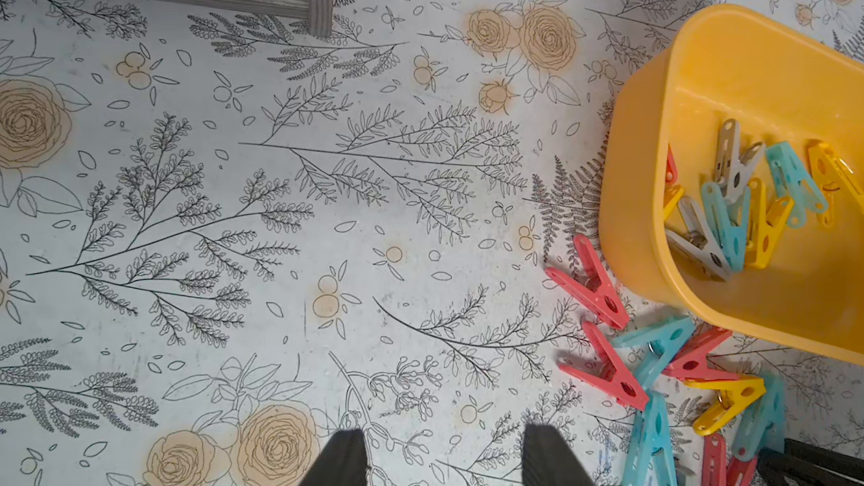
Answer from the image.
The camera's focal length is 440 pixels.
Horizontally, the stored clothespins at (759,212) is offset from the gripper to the right.
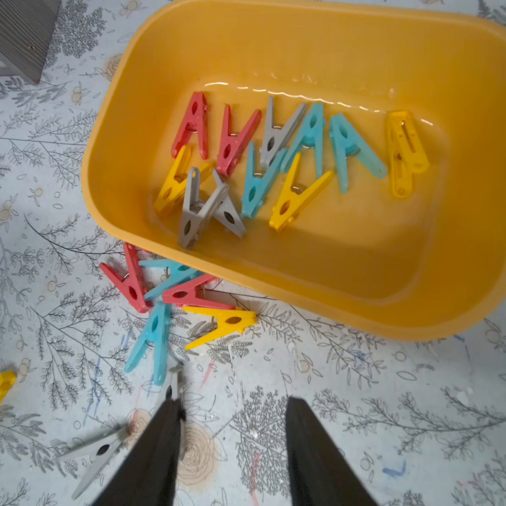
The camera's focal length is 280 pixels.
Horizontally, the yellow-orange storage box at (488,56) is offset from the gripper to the right.
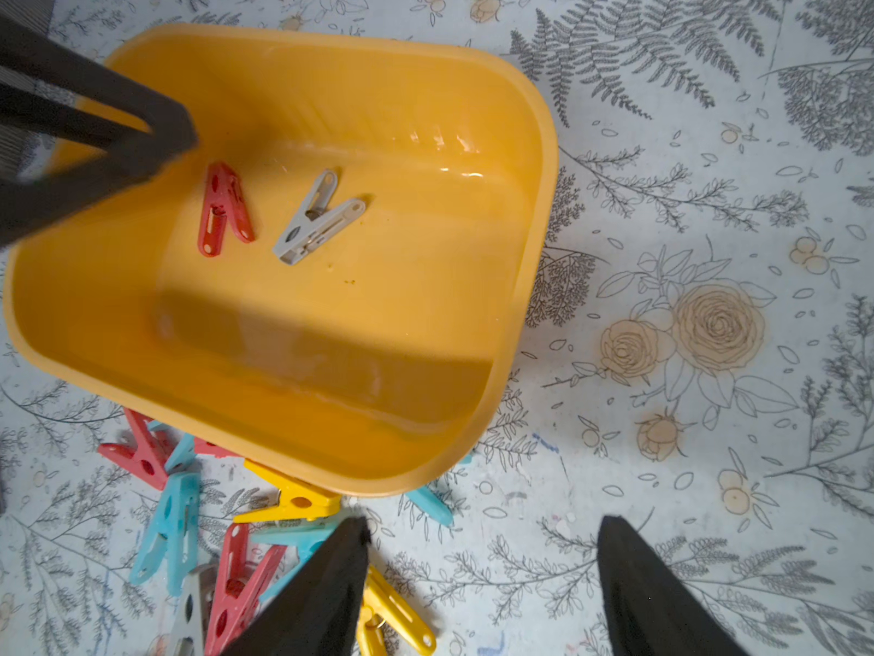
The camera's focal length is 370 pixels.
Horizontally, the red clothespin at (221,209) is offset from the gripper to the left.
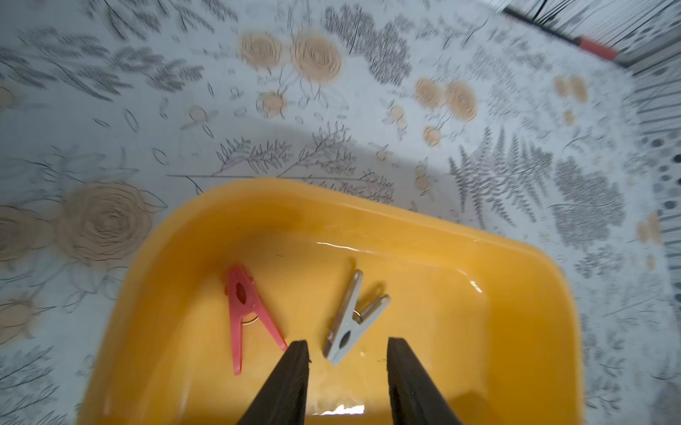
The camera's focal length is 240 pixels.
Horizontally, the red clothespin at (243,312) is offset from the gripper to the left.
